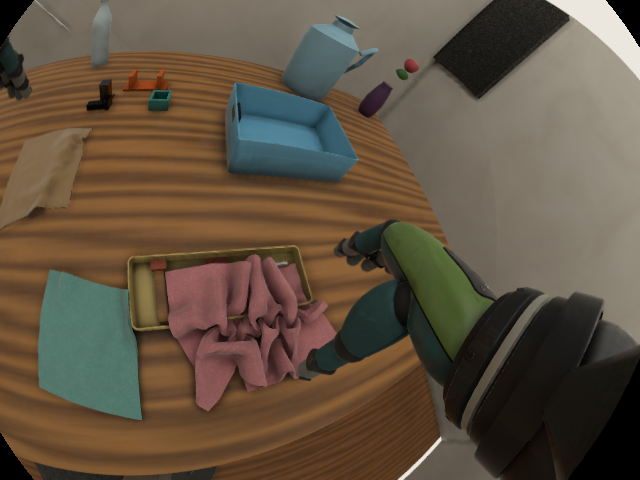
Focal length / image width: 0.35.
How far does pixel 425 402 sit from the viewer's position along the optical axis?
1288 mm

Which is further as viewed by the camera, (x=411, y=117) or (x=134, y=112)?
(x=411, y=117)

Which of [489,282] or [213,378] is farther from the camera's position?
[489,282]

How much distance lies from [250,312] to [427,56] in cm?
186.7

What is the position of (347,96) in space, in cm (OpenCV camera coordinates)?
(14.4, -75.2, 100.8)

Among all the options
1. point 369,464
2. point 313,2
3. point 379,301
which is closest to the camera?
point 379,301

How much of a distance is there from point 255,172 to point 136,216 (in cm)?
26.6

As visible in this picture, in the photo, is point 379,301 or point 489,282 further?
point 489,282

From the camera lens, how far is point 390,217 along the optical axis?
2.199 ft

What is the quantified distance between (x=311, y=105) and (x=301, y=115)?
4.6cm

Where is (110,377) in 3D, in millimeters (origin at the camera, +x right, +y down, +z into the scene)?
(-300, 197, 176)

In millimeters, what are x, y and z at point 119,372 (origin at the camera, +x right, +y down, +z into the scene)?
(-287, 190, 189)

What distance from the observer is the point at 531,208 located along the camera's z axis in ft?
2.740

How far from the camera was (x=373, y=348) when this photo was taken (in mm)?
100

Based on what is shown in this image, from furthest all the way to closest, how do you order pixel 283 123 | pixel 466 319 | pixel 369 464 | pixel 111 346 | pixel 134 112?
pixel 369 464 > pixel 283 123 > pixel 134 112 > pixel 111 346 > pixel 466 319

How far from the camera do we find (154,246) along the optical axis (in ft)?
0.995

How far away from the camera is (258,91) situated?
0.491 meters

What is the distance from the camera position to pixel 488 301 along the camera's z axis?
0.068 meters

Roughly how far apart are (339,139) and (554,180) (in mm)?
1196

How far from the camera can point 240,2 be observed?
0.599m

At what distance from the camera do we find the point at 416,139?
4.710ft

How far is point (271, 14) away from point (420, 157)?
1329 millimetres

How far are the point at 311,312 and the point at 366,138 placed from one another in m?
0.755
